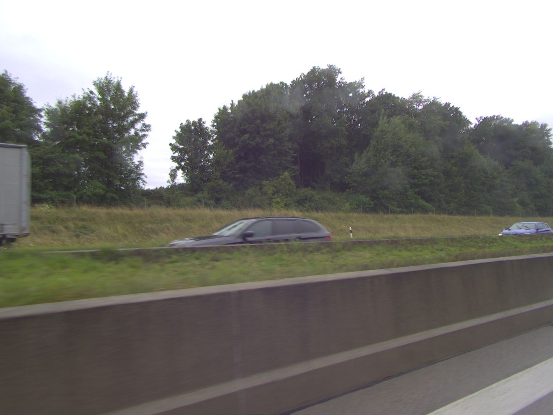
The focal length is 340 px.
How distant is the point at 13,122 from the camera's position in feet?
96.1

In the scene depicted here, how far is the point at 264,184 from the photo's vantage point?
48.4 meters

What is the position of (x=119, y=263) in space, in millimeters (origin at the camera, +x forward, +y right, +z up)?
(4044, -1921, -650)

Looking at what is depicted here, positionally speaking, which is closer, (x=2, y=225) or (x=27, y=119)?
(x=2, y=225)

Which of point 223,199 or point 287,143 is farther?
point 287,143

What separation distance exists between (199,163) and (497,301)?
4536 centimetres

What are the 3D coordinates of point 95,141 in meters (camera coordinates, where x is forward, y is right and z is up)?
(34.20, -18.67, 6.56)

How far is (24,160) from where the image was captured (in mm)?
11625

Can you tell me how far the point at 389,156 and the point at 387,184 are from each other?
4.49 metres

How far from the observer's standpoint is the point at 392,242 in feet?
23.0

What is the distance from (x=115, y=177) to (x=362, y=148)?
38681 millimetres

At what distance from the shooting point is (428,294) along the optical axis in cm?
369

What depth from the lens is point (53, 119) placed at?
103 feet

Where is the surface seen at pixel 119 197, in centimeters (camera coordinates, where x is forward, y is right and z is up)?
(3530, -1670, 96)

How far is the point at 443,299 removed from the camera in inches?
151

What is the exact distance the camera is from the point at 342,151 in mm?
60452

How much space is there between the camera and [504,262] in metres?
4.61

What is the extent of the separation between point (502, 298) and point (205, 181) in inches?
1721

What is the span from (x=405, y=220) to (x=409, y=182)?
2095 cm

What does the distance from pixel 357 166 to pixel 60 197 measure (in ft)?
161

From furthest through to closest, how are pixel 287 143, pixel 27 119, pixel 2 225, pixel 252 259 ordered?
pixel 287 143 → pixel 27 119 → pixel 2 225 → pixel 252 259

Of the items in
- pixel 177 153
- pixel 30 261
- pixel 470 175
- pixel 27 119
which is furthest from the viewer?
pixel 470 175

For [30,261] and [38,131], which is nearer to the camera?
[30,261]
